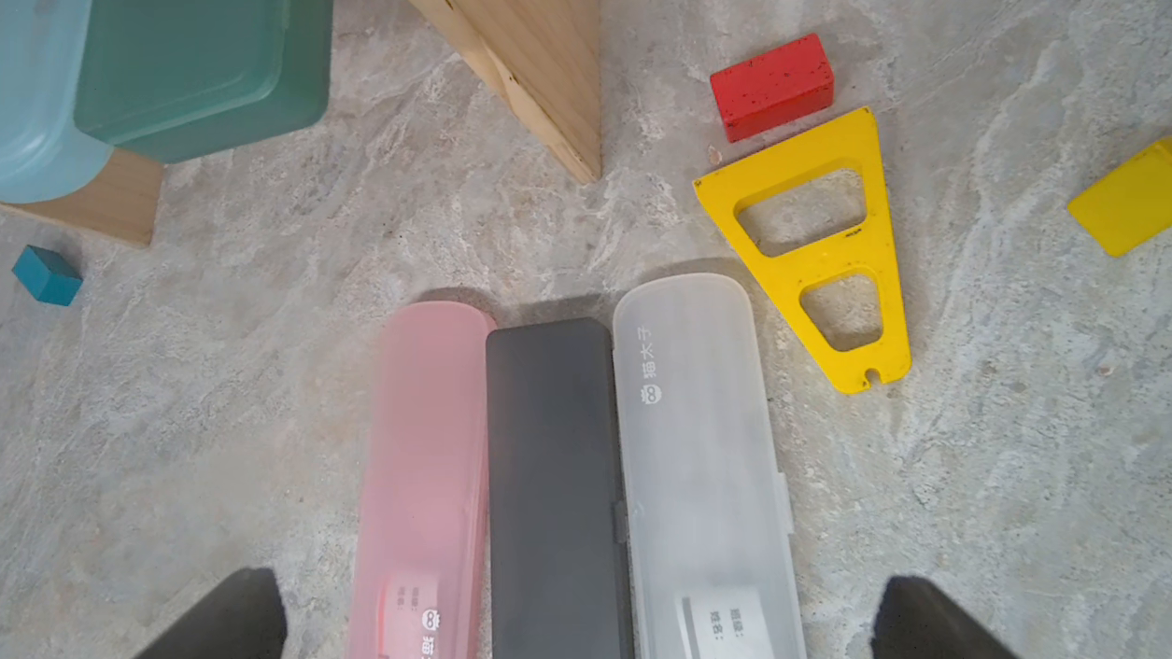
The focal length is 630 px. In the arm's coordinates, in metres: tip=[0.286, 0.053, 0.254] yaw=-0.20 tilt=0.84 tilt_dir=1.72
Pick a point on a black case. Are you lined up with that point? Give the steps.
Black case: pixel (561, 599)
Going straight down, the gripper lands at: (748, 510)
Offset right in the picture ≈ -0.093 m
Offset up in the picture ≈ -0.041 m
Picture right, in the arm's axes = (cos(yaw), sin(yaw)) = (cos(-0.20), sin(-0.20)) = (0.980, -0.199)
Picture up, in the arm's axes = (-sin(yaw), cos(yaw)) = (0.199, 0.980)
Move = offset right × picture right + offset up × picture up = -0.093 × (0.980, -0.199) + (-0.041) × (0.199, 0.980) = (-0.099, -0.022) m
Target = tip + move = (0.286, 0.053) + (-0.099, -0.022) = (0.187, 0.031) m
Distance to move = √((-0.099)² + (-0.022)²) = 0.101 m
Lined up (within 0.02 m)? 0.101 ≥ 0.02, so no
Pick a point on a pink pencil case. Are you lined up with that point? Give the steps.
Pink pencil case: pixel (418, 561)
Going straight down, the gripper lands at: (748, 510)
Offset right in the picture ≈ -0.183 m
Offset up in the picture ≈ -0.031 m
Picture right, in the arm's axes = (cos(yaw), sin(yaw)) = (cos(-0.20), sin(-0.20)) = (0.980, -0.199)
Picture up, in the arm's axes = (-sin(yaw), cos(yaw)) = (0.199, 0.980)
Move = offset right × picture right + offset up × picture up = -0.183 × (0.980, -0.199) + (-0.031) × (0.199, 0.980) = (-0.186, 0.006) m
Target = tip + move = (0.286, 0.053) + (-0.186, 0.006) = (0.100, 0.059) m
Distance to move = √((-0.186)² + 0.006²) = 0.186 m
Lined up (within 0.02 m)? 0.186 ≥ 0.02, so no
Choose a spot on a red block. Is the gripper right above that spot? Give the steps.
Red block: pixel (780, 86)
Going straight down, the gripper lands at: (748, 510)
Offset right in the picture ≈ 0.033 m
Offset up in the picture ≈ 0.195 m
Picture right, in the arm's axes = (cos(yaw), sin(yaw)) = (cos(-0.20), sin(-0.20)) = (0.980, -0.199)
Picture up, in the arm's axes = (-sin(yaw), cos(yaw)) = (0.199, 0.980)
Move = offset right × picture right + offset up × picture up = 0.033 × (0.980, -0.199) + 0.195 × (0.199, 0.980) = (0.071, 0.185) m
Target = tip + move = (0.286, 0.053) + (0.071, 0.185) = (0.357, 0.238) m
Distance to move = √(0.071² + 0.185²) = 0.198 m
Lined up (within 0.02 m)? 0.198 ≥ 0.02, so no
